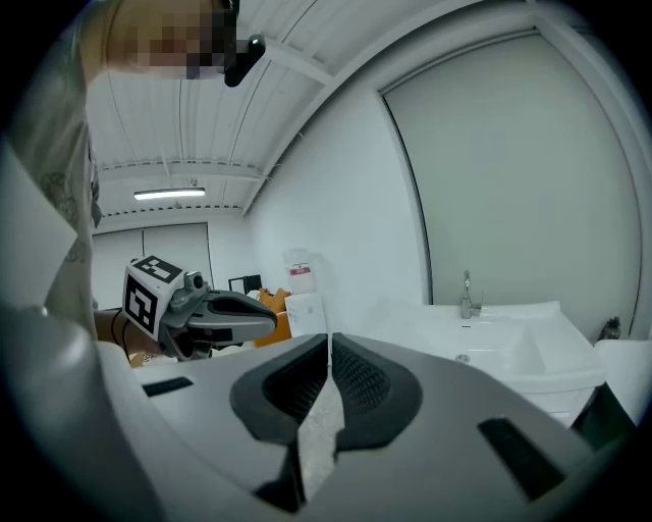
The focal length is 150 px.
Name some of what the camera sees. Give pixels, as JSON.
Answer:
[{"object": "sink", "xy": [509, 351]}]

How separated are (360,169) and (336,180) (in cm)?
26.0

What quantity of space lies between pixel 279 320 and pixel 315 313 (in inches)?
26.32

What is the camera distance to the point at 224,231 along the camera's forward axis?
3535mm

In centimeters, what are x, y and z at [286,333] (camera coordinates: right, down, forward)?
(-55.0, 98.0, 188.6)

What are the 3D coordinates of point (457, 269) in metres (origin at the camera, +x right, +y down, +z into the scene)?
(0.784, 0.061, 0.774)

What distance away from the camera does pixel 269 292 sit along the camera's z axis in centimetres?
301.4

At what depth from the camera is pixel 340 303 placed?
54.64 inches

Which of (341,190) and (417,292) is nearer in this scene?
(417,292)

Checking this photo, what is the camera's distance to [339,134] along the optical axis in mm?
1152

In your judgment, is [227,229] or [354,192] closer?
[354,192]

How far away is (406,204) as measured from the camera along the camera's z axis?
840 millimetres

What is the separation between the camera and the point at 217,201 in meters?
3.12

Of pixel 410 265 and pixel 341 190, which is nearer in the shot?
pixel 410 265

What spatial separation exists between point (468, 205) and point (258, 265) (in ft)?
12.25

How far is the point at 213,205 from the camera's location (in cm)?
327.6

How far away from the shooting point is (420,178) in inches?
34.64

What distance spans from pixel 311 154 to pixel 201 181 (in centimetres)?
226.0
